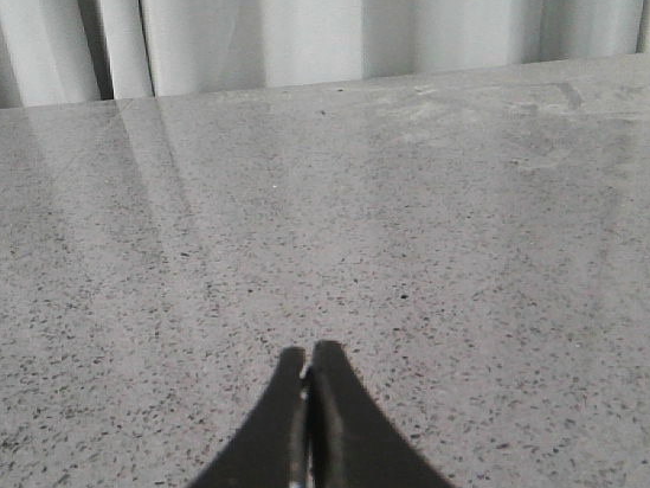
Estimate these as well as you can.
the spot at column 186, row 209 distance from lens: 37.5 centimeters.
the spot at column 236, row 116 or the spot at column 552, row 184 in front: The spot at column 552, row 184.
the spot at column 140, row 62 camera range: 61.9 centimeters.
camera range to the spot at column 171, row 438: 20.8 centimeters.
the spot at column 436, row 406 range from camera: 21.4 centimeters.
